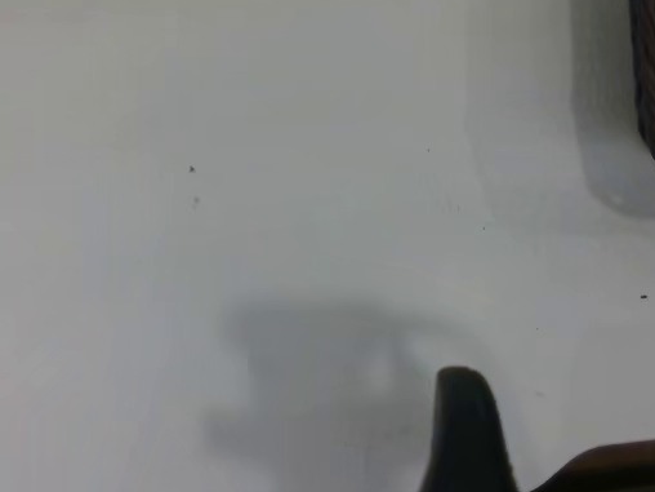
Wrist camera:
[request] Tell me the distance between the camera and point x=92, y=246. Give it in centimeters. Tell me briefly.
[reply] Around 51.4 cm.
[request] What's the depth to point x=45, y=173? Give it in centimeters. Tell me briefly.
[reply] Depth: 51.8 cm.
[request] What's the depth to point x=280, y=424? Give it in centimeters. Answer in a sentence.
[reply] It's 50.1 cm away.
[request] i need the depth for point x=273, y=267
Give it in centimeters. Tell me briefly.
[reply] About 50.7 cm.
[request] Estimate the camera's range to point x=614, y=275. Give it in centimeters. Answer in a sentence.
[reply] That's 49.5 cm.
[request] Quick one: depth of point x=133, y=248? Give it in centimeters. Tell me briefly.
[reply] Depth: 51.3 cm.
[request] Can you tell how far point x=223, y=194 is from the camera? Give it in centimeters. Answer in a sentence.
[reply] That's 51.1 cm.
